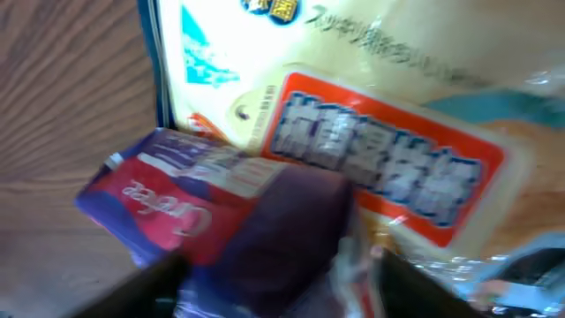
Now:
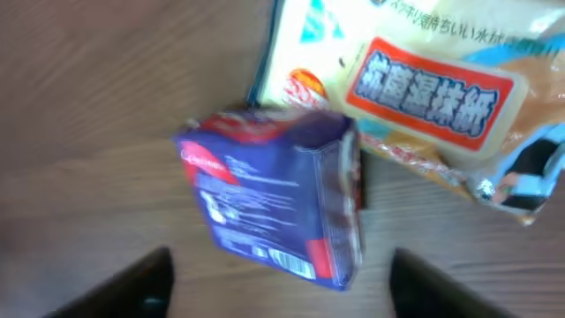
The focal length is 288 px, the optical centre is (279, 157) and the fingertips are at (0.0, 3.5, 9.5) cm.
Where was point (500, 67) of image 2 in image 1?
[485, 127]
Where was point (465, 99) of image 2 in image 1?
[432, 168]
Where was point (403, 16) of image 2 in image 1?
[334, 35]
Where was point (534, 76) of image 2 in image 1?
[541, 149]
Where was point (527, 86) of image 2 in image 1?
[527, 163]
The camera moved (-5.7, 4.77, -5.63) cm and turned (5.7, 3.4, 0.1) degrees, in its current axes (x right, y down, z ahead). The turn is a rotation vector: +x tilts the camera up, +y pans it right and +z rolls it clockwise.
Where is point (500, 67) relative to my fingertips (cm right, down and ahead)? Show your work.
Match in image 1: (485, 127)
Lens distortion: small
Corrected for the turn = (485, 127) rotated by (-5.7, -3.4, -0.1) degrees = (459, 156)
Shift in y = 156 - 67 = 89 px
Pixels from centre = 156 - 157 = -1 px
Depth = (focal length · move down - pixels from centre · move ahead) / shift = (288 · 4.77 - (-1) · (-5.63)) / 89 = (1373.76 - 5.63) / 89 = 1368.13 / 89 = 15.4 cm
Right of the camera ≈ 12.0 cm
Down from the camera ≈ -4.9 cm
Offset = (right, down, depth) - fingertips = (12.0, -4.9, 15.4) - (0.0, 3.5, 9.5) = (12.0, -8.4, 5.9) cm
Between the fingers? no
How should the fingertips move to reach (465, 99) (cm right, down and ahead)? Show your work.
Match in image 1: (432, 168)
Lens distortion: small
Corrected for the turn = (432, 168) rotated by (-5.7, -3.4, -0.1) degrees = (412, 196)
Shift in y = 196 - 99 = 97 px
Pixels from centre = 196 - 157 = 39 px
Depth = (focal length · move down - pixels from centre · move ahead) / shift = (288 · 4.77 - 39 · (-5.63)) / 97 = (1373.76 - (-219.57)) / 97 = 1593.33 / 97 = 16.4 cm
Right of the camera = (x - centre x) · depth / focal length = (465 - 279) · 16.4 / 288 = 10.6 cm
Down from the camera = (y - centre y) · depth / focal length = (99 - 157) · 16.4 / 288 = -3.3 cm
Offset = (right, down, depth) - fingertips = (10.6, -3.3, 16.4) - (0.0, 3.5, 9.5) = (10.6, -6.8, 6.9) cm
Between the fingers? no
